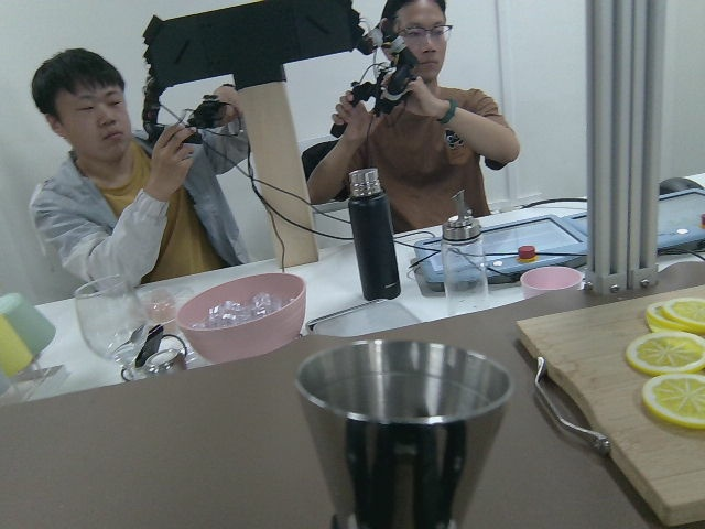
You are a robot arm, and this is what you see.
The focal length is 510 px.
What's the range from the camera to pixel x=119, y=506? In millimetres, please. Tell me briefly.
In this image, the depth of pixel x=119, y=506 is roughly 406 mm.

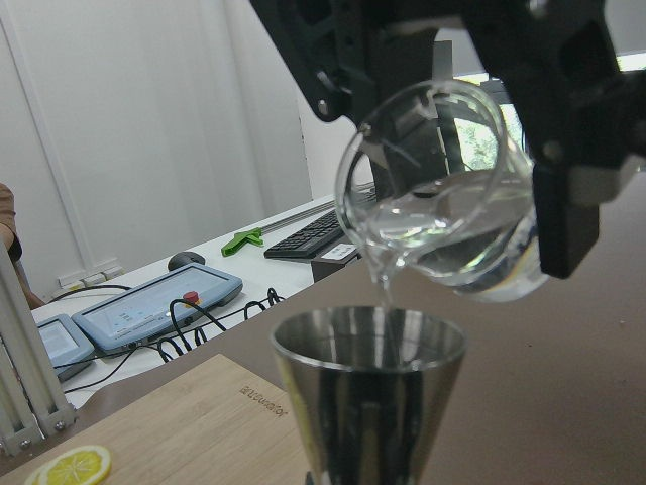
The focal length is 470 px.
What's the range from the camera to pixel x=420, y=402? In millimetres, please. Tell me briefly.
In this image, the depth of pixel x=420, y=402 is roughly 99 mm.

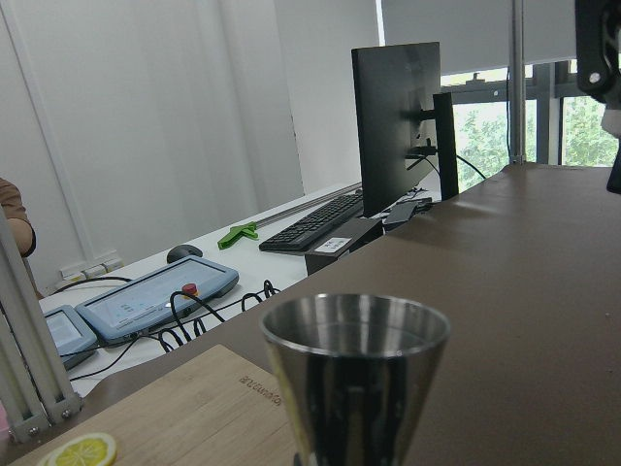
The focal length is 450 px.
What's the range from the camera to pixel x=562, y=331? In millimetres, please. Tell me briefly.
In this image, the depth of pixel x=562, y=331 is roughly 512 mm.

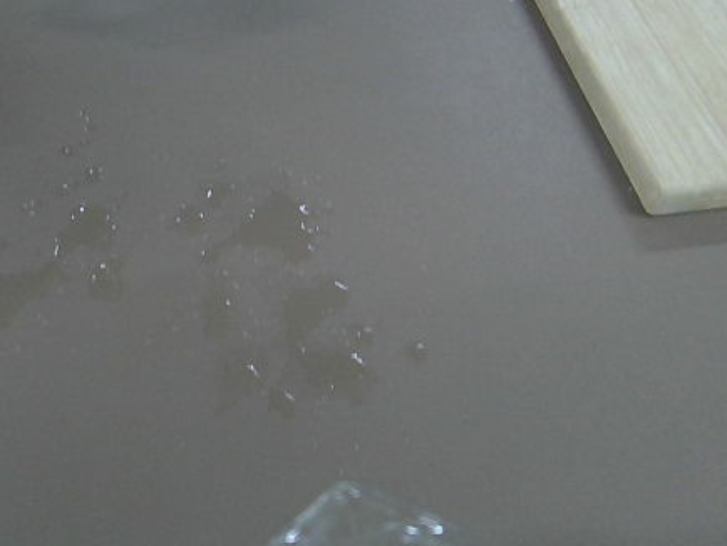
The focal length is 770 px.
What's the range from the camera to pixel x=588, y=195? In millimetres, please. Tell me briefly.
In this image, the depth of pixel x=588, y=195 is roughly 376 mm.

